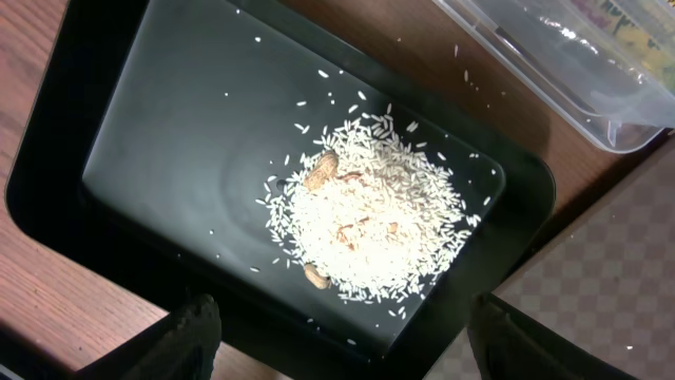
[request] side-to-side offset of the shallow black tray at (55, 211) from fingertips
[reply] Left 18.5 centimeters
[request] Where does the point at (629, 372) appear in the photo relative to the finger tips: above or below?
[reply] Below
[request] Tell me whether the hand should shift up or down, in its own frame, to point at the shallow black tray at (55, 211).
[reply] Down
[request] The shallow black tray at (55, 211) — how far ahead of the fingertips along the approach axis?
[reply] 12.0 centimeters
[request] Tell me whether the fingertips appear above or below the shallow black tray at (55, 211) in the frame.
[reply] Below
